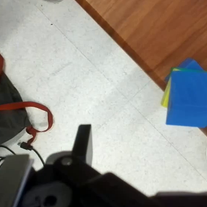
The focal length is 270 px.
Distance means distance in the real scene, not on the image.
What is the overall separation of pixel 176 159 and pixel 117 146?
0.801 feet

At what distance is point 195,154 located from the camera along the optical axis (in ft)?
3.481

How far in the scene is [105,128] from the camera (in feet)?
3.599

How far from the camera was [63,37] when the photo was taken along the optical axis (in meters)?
1.015

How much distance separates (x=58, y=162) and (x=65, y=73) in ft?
3.151

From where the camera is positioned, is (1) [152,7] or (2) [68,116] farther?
(2) [68,116]

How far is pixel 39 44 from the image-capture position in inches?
40.73

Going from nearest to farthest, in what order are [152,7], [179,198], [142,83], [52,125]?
[179,198] < [152,7] < [142,83] < [52,125]

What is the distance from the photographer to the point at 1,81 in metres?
1.068

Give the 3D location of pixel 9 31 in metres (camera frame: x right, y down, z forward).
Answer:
(-0.351, -0.270, 1.035)

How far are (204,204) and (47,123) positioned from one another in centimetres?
106.6

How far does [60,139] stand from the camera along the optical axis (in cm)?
113.8

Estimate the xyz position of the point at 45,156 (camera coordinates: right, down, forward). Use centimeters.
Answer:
(-24.4, 22.8, 116.7)

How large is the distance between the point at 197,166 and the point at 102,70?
542mm

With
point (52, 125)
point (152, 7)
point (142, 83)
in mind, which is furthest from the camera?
point (52, 125)

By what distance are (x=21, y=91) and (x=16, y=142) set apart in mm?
222

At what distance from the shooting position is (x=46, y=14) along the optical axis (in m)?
0.997

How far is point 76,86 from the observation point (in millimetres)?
1064

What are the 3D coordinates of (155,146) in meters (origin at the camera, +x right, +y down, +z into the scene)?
(0.213, 0.174, 1.082)

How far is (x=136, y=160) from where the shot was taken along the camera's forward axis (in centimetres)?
111.3

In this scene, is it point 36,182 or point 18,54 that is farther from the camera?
point 18,54

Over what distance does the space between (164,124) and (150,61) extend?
828 millimetres

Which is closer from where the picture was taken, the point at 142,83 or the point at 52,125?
the point at 142,83
